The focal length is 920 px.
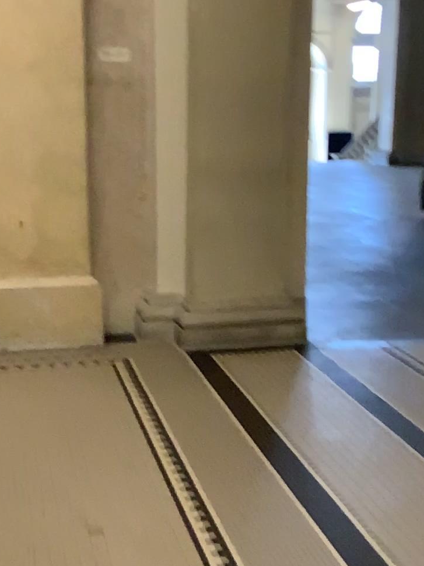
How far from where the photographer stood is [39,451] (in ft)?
11.9

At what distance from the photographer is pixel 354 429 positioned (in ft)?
12.8

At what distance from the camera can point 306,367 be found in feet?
15.6

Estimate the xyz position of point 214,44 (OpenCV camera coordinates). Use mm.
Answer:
(16, -1269, 4910)

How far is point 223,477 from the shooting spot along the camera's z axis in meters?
3.40

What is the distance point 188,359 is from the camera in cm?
487

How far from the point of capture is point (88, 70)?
193 inches

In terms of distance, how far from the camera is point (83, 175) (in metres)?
4.99

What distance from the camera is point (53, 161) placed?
4951mm

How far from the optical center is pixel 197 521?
9.98ft
